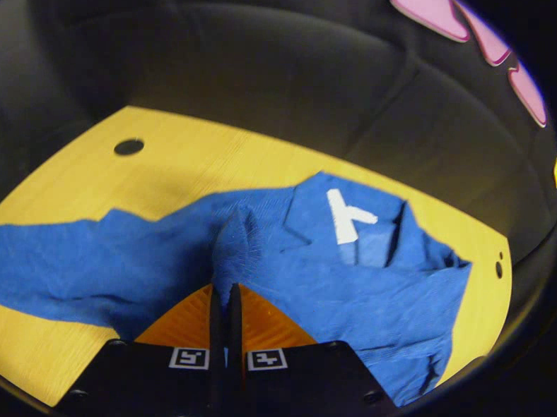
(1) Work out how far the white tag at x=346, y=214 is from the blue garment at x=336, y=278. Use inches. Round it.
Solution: Roughly 4 inches in a straight line.
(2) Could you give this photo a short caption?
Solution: A gripper pinches a piece of blue fabric on a yellowish tabletop.
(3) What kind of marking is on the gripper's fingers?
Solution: Each finger has a small square black-and-white marker on it.
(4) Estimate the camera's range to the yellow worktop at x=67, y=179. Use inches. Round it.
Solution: Roughly 9 inches.
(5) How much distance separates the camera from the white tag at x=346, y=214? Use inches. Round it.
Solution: Depth: 12 inches.
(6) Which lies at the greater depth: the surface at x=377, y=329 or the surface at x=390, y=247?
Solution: The surface at x=390, y=247 is more distant.
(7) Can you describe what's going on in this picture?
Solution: A gripper with orange fingers is holding a bunched-up part of a blue cloth item, which looks like a garment. The cloth is spread over a yellowish, wood-like surface, with a large dark area curving around it.
